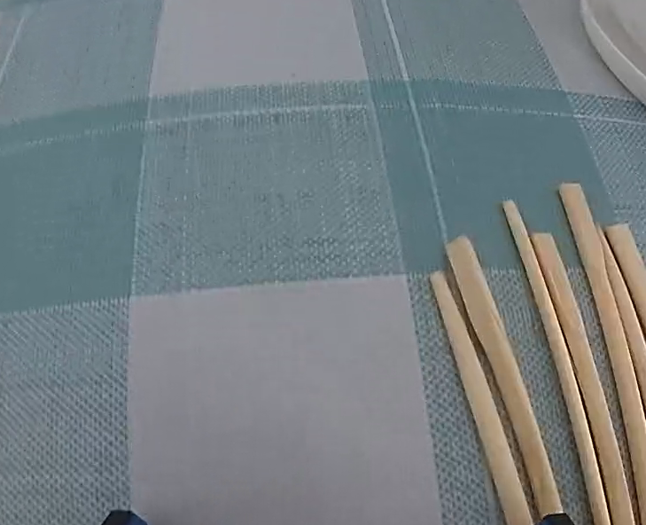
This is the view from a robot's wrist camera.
Can you tell if the point at (179, 162) is more than 40 cm away from the camera? Reply YES or NO.

NO

The point at (378, 423) closer than the point at (301, 223)? Reply YES or NO.

YES

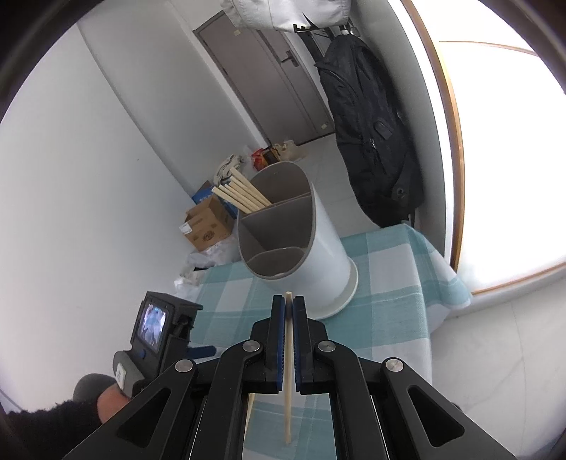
Can you tell if the point at (209, 79) is more than 280 cm away from the camera? Reply YES or NO.

NO

The point at (450, 225) closer than the point at (244, 101)? Reply YES or NO.

YES

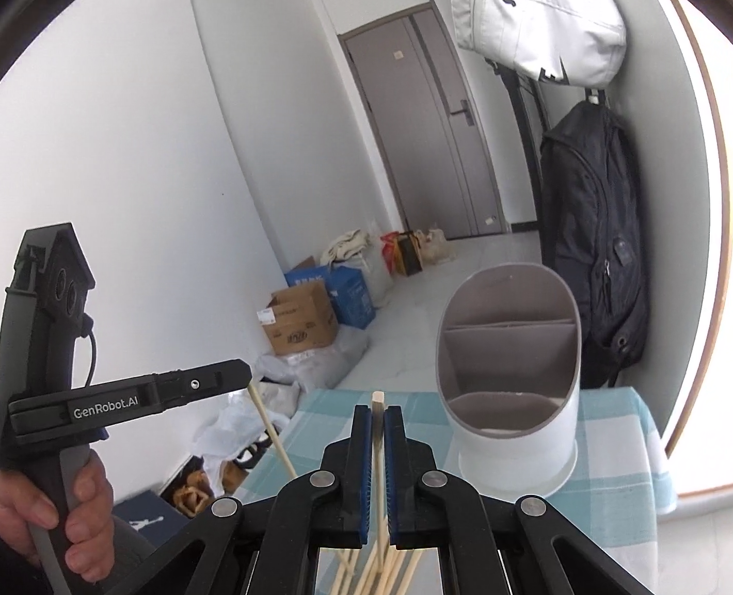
Can you tell if the point at (147, 272) is more than 40 cm away from the camera? Reply YES or NO.

YES

The point at (476, 279) closer than the point at (609, 279)? Reply YES or NO.

YES

